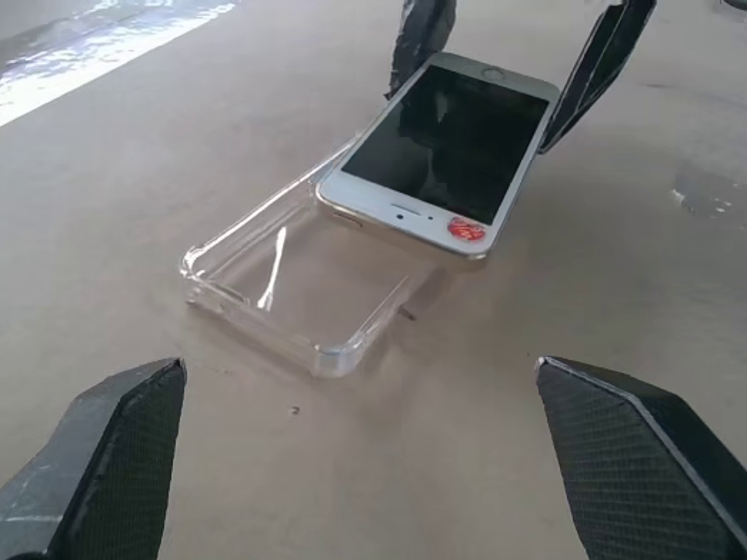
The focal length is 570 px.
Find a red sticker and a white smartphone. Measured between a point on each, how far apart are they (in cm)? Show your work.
Red sticker: at (460, 227), depth ≈ 16.5 cm
White smartphone: at (434, 175), depth ≈ 18.1 cm
Offset in the image plane ≈ 2.1 cm
Depth offset = 18.1 − 16.5 = 1.6 cm
Distance = √(offset in the image plane² + depth offset²) = √(2.1² + 1.6²) = 2.6 cm
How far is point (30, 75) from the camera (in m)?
0.246
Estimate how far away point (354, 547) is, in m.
0.121
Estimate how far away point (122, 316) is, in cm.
15.9
